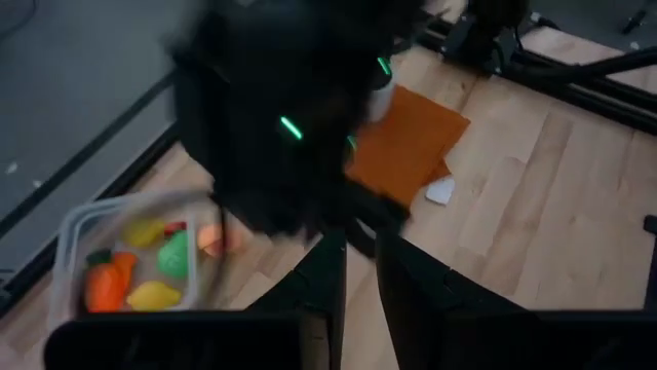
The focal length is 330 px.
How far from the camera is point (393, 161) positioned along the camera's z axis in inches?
21.18

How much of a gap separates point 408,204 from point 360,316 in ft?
0.56

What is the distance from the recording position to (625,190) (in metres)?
0.53

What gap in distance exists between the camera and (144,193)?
53.1 cm

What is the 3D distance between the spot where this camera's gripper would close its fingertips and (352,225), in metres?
0.14

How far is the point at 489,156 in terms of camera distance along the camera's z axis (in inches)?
22.03

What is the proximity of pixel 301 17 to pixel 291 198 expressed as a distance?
0.346 ft

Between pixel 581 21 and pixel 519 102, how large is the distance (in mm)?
1986

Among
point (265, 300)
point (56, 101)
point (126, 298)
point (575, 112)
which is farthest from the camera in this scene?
point (56, 101)

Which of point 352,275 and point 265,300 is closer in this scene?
point 265,300

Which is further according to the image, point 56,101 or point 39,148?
point 56,101

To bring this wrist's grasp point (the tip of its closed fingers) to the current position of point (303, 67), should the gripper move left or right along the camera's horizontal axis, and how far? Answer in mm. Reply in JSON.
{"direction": "left", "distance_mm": 23}

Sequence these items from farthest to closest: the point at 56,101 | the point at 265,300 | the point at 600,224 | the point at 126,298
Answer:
the point at 56,101
the point at 600,224
the point at 126,298
the point at 265,300

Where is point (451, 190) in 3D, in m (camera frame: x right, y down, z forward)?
(0.190, 0.004, 0.525)

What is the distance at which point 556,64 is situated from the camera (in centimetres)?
64.0

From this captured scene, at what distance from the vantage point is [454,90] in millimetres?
631

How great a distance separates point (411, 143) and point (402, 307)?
1.666 ft

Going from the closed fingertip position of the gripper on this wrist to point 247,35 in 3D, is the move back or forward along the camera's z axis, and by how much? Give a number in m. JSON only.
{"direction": "forward", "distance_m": 0.032}

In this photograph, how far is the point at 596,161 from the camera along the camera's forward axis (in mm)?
554

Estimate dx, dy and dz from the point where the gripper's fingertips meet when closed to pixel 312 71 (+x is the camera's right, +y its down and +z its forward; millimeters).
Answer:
(-19, -77, 56)

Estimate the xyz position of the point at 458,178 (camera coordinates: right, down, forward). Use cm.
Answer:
(20.7, -1.6, 54.0)

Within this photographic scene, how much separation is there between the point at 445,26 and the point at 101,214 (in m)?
0.73

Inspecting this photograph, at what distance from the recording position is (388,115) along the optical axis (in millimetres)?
595

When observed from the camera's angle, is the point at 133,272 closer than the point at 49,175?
Yes

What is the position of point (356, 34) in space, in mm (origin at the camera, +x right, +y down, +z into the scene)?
(13, -78, 167)

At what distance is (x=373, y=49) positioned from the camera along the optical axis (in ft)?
0.58

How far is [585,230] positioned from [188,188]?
0.61 meters
